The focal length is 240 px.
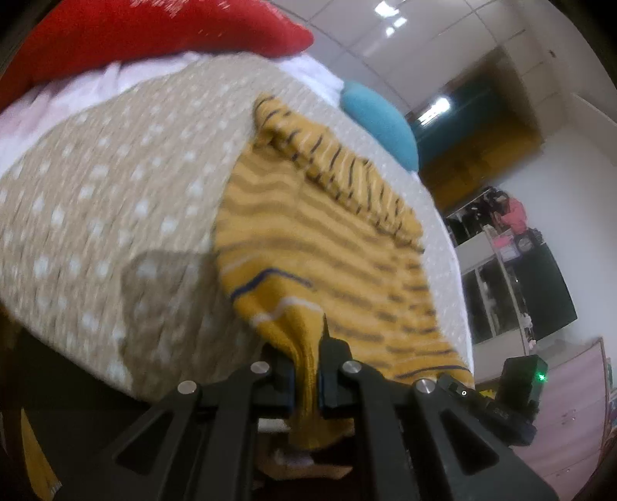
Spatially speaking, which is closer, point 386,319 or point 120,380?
point 120,380

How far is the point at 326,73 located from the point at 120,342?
1.386m

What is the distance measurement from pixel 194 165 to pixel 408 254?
349 mm

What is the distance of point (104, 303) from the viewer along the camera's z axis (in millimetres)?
120

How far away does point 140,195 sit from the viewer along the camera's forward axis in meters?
0.155

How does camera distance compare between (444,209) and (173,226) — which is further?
(444,209)

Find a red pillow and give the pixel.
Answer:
(154,34)

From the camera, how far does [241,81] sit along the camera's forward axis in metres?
0.361

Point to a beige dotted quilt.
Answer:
[96, 200]

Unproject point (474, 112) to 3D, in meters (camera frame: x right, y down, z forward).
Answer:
(2.344, -2.017, 2.191)

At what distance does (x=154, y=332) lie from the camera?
13.8 cm

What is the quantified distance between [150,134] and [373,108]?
804mm

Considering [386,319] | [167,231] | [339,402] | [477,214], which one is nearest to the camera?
[339,402]

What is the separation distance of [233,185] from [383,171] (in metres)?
0.514

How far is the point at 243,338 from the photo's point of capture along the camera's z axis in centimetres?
17.3

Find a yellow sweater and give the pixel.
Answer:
(328,246)

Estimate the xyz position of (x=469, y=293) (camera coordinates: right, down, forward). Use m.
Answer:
(1.282, 0.281, 1.514)

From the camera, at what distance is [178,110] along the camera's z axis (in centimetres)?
22.9

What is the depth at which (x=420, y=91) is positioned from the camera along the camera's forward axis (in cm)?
163.0

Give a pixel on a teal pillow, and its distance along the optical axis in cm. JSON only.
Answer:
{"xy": [381, 119], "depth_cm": 74.8}

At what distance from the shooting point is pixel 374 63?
4.908 feet
